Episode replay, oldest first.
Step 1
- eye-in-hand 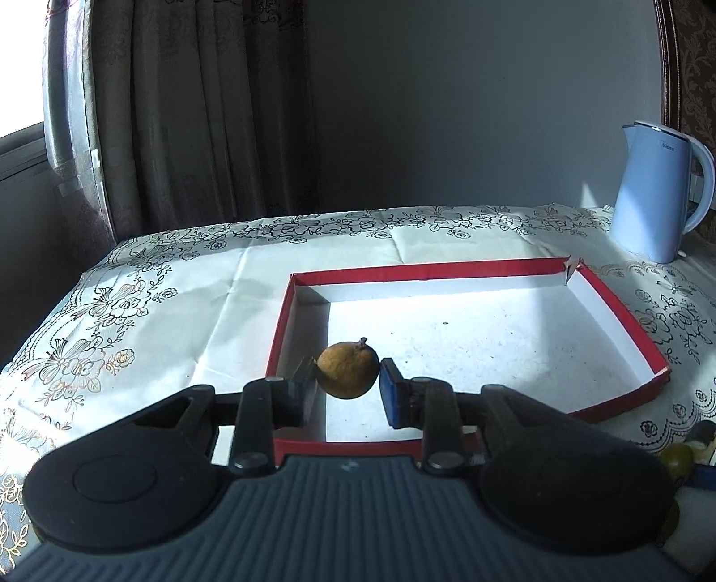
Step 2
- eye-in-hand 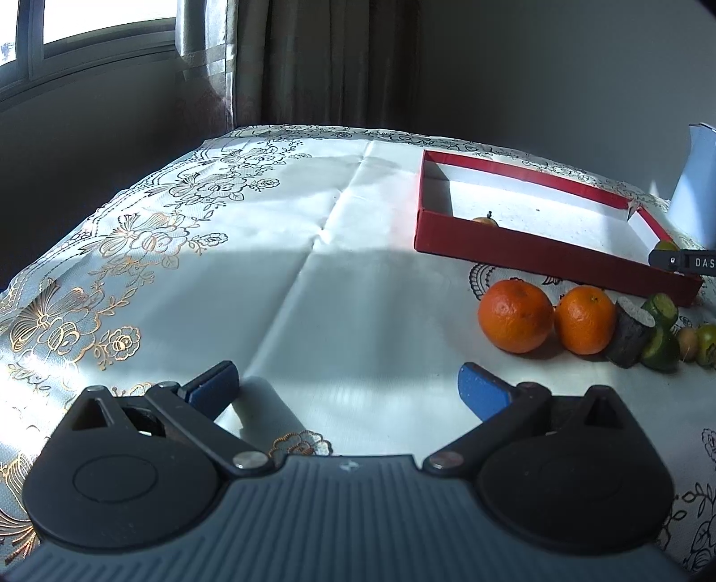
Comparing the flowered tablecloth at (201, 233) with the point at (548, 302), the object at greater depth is the flowered tablecloth at (201, 233).
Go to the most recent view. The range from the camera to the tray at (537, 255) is 227 mm.
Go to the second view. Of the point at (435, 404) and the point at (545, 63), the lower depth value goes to the point at (435, 404).
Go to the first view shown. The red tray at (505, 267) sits 323 mm from the camera.
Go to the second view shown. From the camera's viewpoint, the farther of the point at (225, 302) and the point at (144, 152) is the point at (144, 152).
